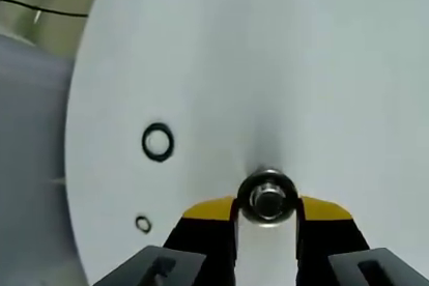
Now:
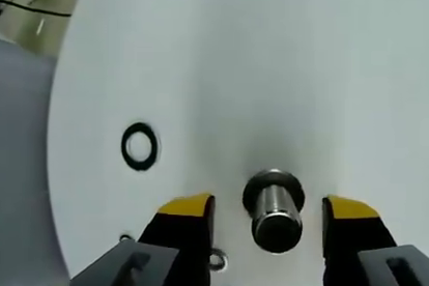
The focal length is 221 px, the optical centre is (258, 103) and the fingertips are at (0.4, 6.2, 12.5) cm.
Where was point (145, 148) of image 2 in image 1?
[163, 144]
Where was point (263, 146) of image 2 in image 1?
[261, 147]
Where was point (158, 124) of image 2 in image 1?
[174, 124]
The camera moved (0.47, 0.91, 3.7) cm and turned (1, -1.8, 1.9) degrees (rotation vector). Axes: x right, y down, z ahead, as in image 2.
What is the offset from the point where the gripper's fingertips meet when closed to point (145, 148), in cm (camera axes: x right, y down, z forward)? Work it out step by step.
Same point in image 1: (163, 144)
Lens distortion: too large to triangulate
Depth by eye ≈ 14.0 cm
Right of the camera ≈ -8.0 cm
Down from the camera ≈ 3.2 cm
Offset = (right, down, depth) - fingertips = (-8.0, 3.2, 14.0) - (0.4, 6.2, 12.5) = (-8.4, -3.0, 1.5) cm
Between the fingers? no
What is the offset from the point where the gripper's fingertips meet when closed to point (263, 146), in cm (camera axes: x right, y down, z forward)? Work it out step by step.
Same point in image 1: (261, 147)
Lens distortion: small
Without the rotation = (261, 147) rotated by (-1, 1.8, -1.9) degrees = (270, 151)
Disparity in x = 270 - 263 = 7 px, too small to triangulate
Depth by eye ≈ 13.7 cm
Right of the camera = (x - centre x) × depth / focal length = (263 - 258) × 13.7 / 221 = 0.3 cm
Down from the camera = (y - centre y) × depth / focal length = (146 - 103) × 13.7 / 221 = 2.7 cm
Offset = (right, down, depth) - fingertips = (0.3, 2.7, 13.7) - (0.4, 6.2, 12.5) = (-0.1, -3.5, 1.2) cm
Between the fingers? no
